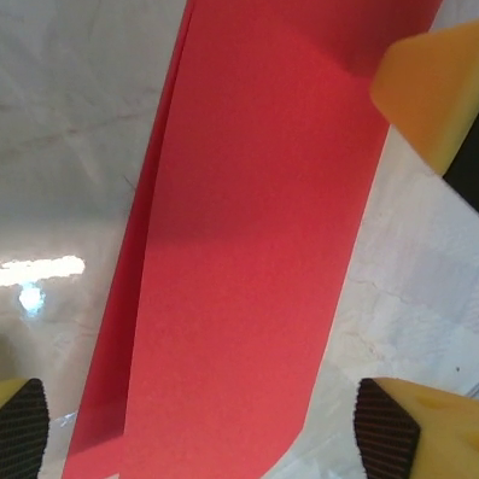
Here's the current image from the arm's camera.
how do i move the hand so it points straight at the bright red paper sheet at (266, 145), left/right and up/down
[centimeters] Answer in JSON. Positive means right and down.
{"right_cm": 1.7, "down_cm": -3.7}
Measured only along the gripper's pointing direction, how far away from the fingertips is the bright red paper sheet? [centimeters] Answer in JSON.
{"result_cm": 4.7}
